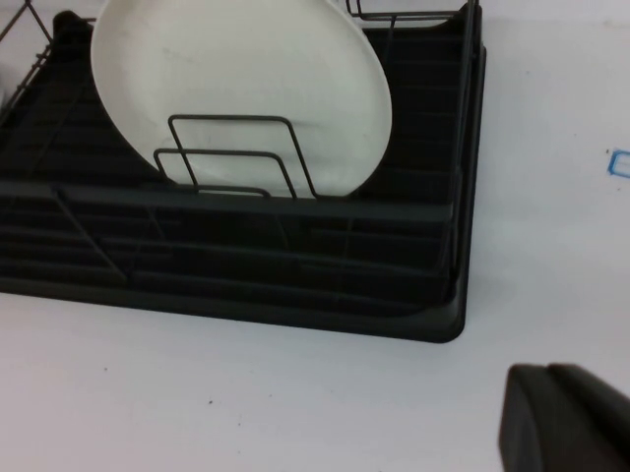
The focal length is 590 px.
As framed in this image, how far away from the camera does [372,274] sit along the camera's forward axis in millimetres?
381

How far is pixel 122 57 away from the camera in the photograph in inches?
13.38

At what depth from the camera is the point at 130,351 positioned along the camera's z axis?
390 mm

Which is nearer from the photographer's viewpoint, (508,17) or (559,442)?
(559,442)

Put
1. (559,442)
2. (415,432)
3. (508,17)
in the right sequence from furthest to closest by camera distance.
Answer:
(508,17) → (415,432) → (559,442)

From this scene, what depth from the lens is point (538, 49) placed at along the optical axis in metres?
0.490

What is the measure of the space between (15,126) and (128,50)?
0.705 feet

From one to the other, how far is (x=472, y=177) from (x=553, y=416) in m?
0.345

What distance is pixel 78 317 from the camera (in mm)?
408

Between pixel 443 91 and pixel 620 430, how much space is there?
0.404 metres

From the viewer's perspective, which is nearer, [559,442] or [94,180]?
[559,442]

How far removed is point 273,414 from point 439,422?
0.100m

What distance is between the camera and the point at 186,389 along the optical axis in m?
0.374

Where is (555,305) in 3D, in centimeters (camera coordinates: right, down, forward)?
(15.9, 4.0, 38.0)

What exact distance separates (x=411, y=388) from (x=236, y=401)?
0.109 meters

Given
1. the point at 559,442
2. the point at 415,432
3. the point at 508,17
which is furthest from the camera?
the point at 508,17

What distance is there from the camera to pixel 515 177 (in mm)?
432

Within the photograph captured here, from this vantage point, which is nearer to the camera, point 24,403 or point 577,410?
point 577,410

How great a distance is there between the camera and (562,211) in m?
0.412

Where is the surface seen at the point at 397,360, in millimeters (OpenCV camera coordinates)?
(58, 75, 377)

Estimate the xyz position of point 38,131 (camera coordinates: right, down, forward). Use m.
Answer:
(-0.220, -0.092, 0.491)

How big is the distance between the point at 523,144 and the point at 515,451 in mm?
377

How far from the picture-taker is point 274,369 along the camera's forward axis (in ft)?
1.233
